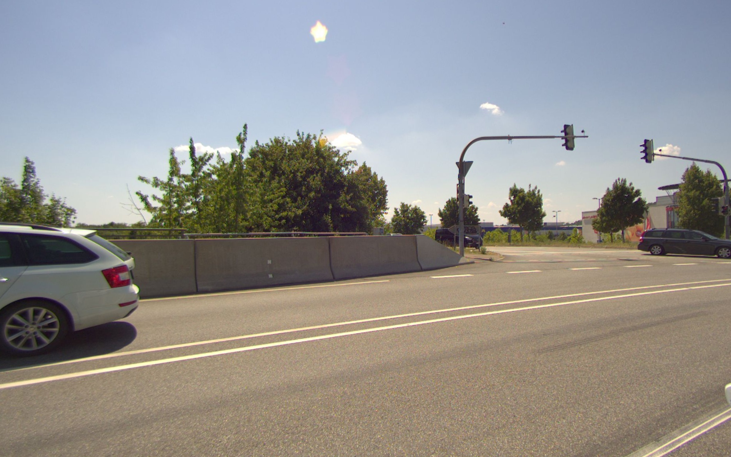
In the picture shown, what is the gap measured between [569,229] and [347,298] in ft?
256

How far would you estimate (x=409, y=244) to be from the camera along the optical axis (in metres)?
12.9

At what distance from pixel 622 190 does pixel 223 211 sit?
51.1 metres

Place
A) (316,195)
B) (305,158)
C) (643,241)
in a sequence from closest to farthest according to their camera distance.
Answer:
(316,195) < (305,158) < (643,241)

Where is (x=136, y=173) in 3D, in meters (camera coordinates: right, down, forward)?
(-7.34, -1.67, 12.47)

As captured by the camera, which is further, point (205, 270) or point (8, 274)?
point (205, 270)

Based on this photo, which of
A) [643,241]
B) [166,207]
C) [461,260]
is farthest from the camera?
[643,241]

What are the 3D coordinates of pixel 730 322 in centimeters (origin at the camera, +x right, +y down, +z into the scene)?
(565, 140, 586)

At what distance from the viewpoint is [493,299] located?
7.52 meters

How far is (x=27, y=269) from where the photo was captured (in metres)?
4.39

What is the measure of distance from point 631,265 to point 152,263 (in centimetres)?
1517

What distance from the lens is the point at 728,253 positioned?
758 inches

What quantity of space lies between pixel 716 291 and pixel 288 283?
31.9 feet

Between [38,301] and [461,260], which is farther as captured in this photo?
[461,260]

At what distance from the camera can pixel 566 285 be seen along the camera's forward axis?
9.33 m

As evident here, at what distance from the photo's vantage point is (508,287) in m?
8.88

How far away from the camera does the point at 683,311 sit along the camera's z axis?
21.7ft

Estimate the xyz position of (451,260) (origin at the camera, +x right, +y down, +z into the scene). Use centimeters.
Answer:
(322, 117, 1442)

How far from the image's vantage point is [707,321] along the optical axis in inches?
235

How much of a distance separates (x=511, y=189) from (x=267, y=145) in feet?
141

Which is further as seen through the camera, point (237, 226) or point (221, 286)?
point (237, 226)

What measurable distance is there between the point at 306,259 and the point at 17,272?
653 centimetres

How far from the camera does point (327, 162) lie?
19461 millimetres
